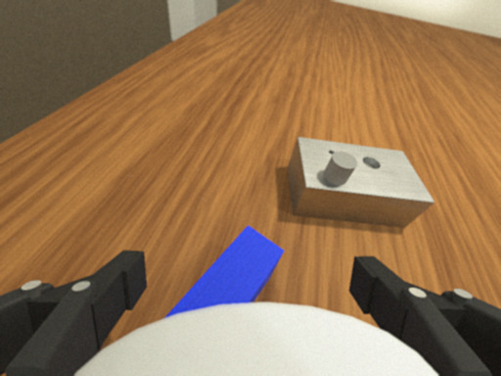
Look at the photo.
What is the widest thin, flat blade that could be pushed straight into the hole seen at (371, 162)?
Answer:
15 mm
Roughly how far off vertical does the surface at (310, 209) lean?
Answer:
0 deg
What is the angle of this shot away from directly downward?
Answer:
42 deg
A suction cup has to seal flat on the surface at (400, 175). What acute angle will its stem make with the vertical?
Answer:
0 deg
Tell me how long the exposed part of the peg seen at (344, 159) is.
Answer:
17 mm
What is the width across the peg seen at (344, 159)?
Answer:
18 mm
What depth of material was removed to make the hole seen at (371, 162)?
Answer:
6 mm
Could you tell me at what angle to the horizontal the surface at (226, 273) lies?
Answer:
0 deg
